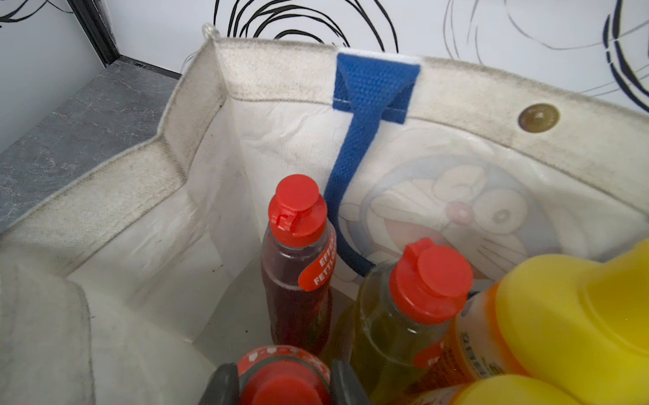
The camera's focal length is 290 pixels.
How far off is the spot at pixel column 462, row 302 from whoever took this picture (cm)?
12.4 centimeters
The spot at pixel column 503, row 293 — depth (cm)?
13.3 centimeters
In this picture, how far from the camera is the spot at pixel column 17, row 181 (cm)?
36.7 centimeters
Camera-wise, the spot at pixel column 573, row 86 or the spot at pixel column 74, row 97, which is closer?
The spot at pixel column 573, row 86
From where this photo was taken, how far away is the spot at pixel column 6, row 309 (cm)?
6.8 centimeters
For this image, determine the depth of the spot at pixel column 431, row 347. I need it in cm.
14.2 centimeters
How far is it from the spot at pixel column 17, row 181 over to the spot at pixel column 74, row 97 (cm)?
17.9 centimeters
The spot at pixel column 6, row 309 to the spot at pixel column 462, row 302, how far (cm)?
15.3 centimeters
